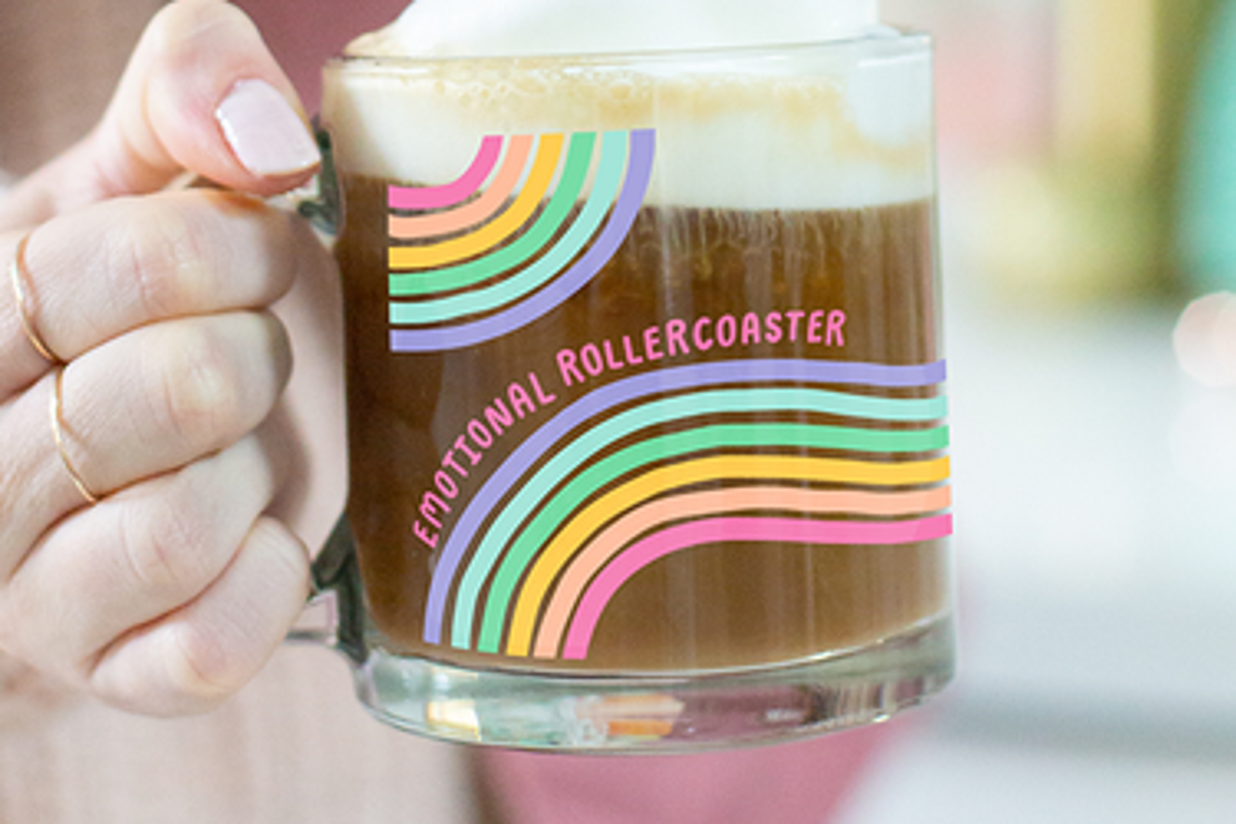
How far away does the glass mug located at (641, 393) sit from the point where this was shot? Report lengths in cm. 44.9
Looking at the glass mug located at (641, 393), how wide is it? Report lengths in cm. 8.4
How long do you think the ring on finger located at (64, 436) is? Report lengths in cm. 2.0
